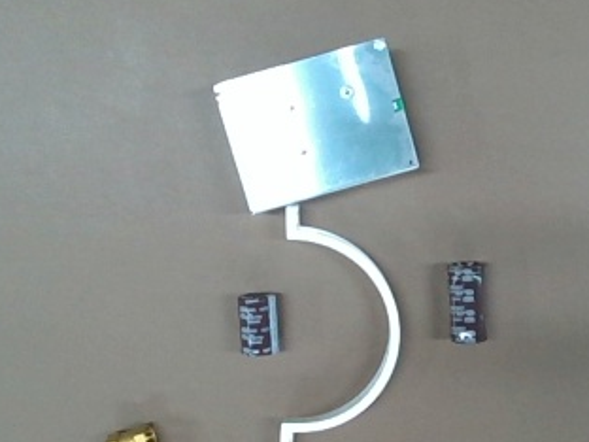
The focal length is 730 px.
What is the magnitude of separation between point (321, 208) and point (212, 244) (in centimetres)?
9.2

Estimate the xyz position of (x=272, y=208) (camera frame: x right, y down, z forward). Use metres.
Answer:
(-0.015, -0.009, 0.552)

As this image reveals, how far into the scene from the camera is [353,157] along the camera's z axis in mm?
542

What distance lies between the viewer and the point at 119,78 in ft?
1.946

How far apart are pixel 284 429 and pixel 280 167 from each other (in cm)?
20.8

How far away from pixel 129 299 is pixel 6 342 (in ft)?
0.350

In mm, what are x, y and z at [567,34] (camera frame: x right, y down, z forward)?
(214, -146, 558)

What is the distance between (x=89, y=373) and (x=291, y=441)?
0.572 ft

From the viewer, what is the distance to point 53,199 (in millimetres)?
605

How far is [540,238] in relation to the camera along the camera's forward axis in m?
0.572

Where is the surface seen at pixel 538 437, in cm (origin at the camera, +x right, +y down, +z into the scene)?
(20.3, 18.0, 58.3)

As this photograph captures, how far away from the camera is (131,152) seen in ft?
1.958

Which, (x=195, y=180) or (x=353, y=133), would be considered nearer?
(x=353, y=133)

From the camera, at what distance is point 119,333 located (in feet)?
1.998

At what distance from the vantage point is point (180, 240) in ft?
1.965

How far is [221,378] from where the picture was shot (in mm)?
605

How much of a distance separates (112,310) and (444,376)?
0.902 ft

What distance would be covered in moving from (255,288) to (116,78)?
0.196 meters

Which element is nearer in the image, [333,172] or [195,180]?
[333,172]

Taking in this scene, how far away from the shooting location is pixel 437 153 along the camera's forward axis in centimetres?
57.4
